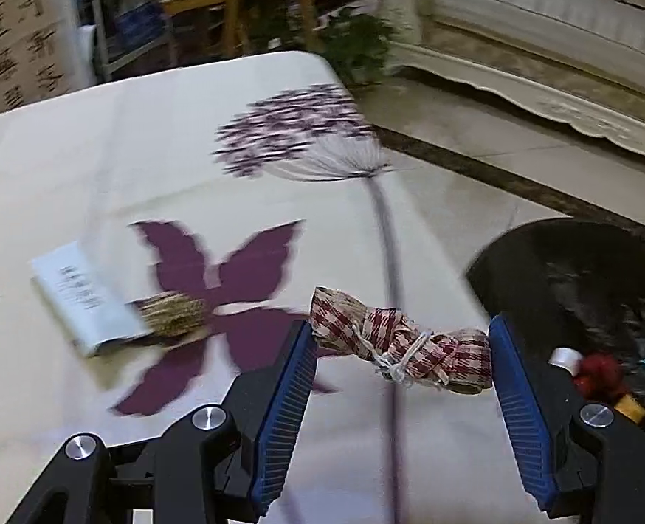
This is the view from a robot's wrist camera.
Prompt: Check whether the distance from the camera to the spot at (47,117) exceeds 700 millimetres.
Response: nope

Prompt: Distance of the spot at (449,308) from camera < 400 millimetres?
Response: yep

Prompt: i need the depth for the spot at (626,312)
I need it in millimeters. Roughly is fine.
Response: ~366 millimetres

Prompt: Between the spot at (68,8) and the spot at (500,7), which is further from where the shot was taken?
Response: the spot at (500,7)

